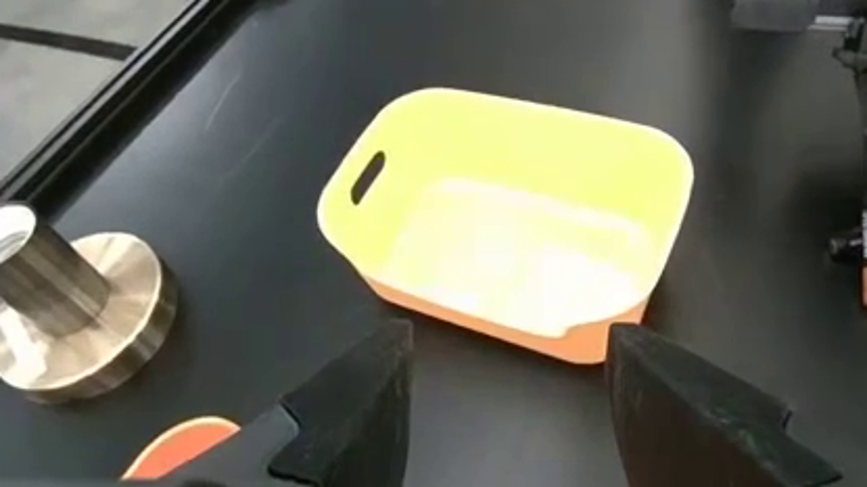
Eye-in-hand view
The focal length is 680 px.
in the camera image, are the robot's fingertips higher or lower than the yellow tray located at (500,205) Lower
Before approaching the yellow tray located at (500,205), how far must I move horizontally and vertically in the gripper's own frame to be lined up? 17 mm right, 55 mm down
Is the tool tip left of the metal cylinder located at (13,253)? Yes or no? No
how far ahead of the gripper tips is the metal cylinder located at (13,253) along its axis Approx. 203 mm
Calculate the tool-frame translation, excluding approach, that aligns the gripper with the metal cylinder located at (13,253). 219 mm left, 59 mm down
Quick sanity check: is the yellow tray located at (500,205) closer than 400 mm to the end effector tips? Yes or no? Yes
